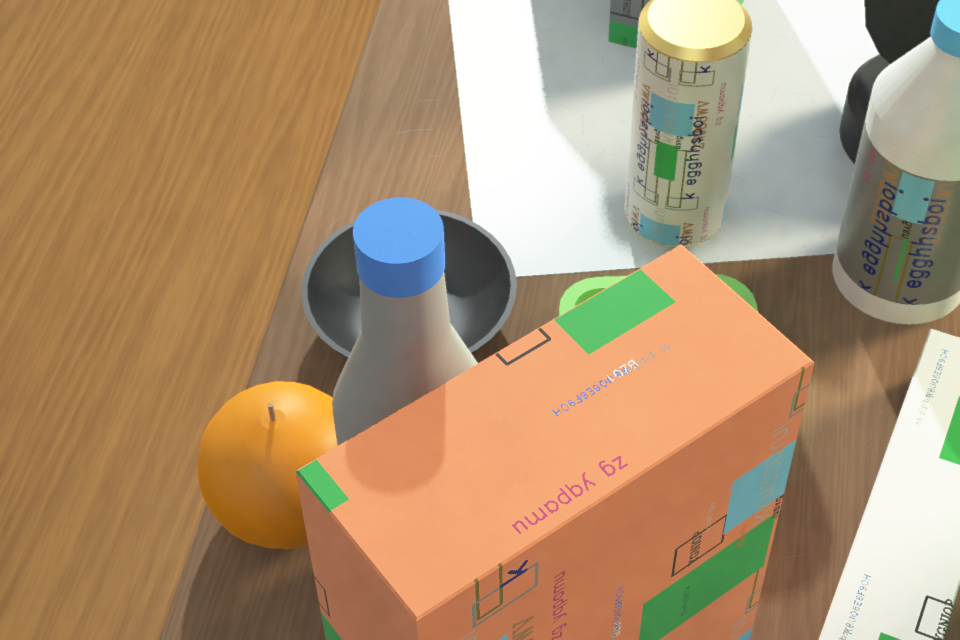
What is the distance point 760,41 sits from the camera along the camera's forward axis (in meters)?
0.94

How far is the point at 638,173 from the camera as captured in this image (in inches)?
31.59

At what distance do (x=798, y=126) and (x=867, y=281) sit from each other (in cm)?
13.7

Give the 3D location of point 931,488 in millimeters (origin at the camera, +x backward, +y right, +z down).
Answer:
(-687, 195, 73)

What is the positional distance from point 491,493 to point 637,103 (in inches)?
12.96

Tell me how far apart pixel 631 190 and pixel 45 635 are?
1005mm

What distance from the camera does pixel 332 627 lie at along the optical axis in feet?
1.86

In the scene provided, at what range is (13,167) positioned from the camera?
2.02 metres

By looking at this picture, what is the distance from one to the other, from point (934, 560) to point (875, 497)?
0.04 m

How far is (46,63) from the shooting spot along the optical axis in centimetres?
215.2

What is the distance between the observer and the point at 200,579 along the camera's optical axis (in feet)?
2.32

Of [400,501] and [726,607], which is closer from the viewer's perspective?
[400,501]

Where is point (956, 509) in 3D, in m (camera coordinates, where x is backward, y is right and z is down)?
(-0.680, 0.204, 0.081)

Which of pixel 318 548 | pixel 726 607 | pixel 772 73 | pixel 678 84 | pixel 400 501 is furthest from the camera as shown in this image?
pixel 772 73

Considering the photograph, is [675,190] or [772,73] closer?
[675,190]

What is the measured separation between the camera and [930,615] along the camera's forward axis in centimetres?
64.8

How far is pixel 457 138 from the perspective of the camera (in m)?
0.89

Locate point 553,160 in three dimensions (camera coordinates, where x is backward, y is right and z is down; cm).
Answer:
(-87.5, 4.0, -8.8)

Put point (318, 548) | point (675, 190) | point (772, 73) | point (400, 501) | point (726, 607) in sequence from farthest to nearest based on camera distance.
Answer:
1. point (772, 73)
2. point (675, 190)
3. point (726, 607)
4. point (318, 548)
5. point (400, 501)

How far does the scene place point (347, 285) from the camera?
0.81 m

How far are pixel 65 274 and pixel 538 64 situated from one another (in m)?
1.12

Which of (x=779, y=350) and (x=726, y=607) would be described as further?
(x=726, y=607)

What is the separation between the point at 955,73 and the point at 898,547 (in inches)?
8.17
